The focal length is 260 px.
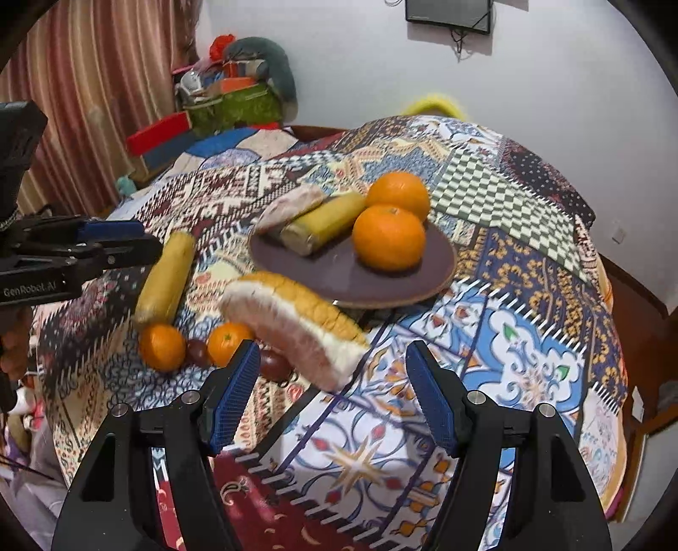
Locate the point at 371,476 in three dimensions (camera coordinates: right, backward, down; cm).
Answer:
(2.2, -11.6, 10.9)

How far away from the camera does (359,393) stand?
6.12 inches

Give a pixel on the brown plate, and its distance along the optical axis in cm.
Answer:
[407, 284], 20.4 cm

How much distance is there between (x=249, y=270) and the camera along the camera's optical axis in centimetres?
23.2

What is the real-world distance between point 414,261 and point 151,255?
0.196m

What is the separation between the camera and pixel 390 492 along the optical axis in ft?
0.355

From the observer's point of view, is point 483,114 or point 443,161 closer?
point 443,161

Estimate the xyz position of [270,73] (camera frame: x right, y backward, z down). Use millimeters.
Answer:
(-365, -1178, -1253)

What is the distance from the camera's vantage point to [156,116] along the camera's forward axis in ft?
3.811

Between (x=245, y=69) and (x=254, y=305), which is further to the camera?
(x=245, y=69)

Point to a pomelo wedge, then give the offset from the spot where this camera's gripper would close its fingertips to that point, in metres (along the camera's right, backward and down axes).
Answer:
(297, 322), offset (-0.021, -0.018, -0.013)

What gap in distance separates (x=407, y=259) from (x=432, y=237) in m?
0.071

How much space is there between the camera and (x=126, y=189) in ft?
3.758

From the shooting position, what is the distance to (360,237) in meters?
0.210

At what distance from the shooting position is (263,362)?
0.535 ft

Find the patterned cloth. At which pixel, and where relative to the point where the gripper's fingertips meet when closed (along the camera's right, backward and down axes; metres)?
(530, 271), offset (0.215, -0.095, -0.047)

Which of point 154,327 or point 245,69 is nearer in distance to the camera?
point 154,327

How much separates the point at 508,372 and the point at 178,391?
0.236m

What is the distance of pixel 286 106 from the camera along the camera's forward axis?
144.4 centimetres

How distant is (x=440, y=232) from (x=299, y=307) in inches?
7.18
